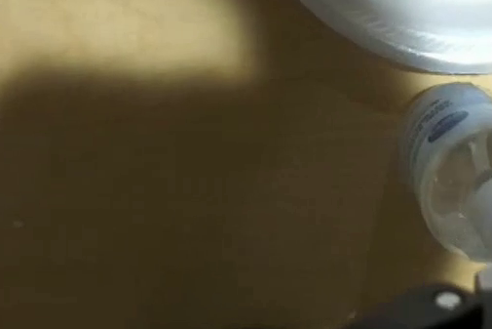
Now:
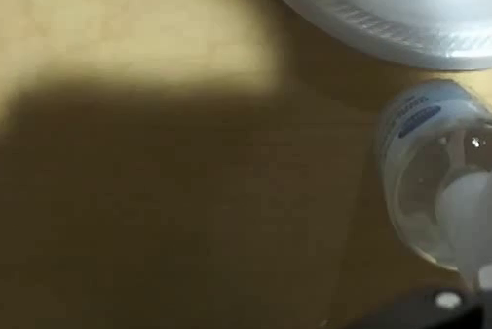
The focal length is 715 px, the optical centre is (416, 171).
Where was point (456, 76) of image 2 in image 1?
[474, 79]
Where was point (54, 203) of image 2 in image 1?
[96, 208]
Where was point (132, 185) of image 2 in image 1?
[169, 190]
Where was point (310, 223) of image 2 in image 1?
[337, 221]
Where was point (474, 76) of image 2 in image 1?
[491, 79]
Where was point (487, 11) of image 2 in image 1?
out of view
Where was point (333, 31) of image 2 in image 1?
[358, 40]
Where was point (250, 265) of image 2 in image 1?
[282, 262]
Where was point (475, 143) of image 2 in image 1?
out of view
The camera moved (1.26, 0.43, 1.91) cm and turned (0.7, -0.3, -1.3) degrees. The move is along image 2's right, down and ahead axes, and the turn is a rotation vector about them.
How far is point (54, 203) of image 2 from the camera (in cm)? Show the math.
Match in image 1: (96, 208)
Lens distortion: small
With the camera's turn undone = (96, 208) rotated by (-0.7, 0.3, 1.3) degrees = (99, 209)
Disparity in x = 99 - 54 = 45 px
Pixels from centre = 99 - 416 = -317 px
Depth = (focal length * move right - pixels from centre * move ahead) / disparity = (715 * 1.26 - (-317) * 1.91) / 45 = (900.9 - (-605.47)) / 45 = 1506.37 / 45 = 33.5 cm
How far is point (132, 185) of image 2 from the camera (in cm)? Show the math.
Match in image 1: (169, 190)
Lens distortion: small
With the camera's turn undone = (169, 190) rotated by (-0.7, 0.3, 1.3) degrees = (173, 193)
Disparity in x = 173 - 132 = 41 px
Pixels from centre = 173 - 416 = -243 px
Depth = (focal length * move right - pixels from centre * move ahead) / disparity = (715 * 1.26 - (-243) * 1.91) / 41 = (900.9 - (-464.13)) / 41 = 1365.03 / 41 = 33.3 cm
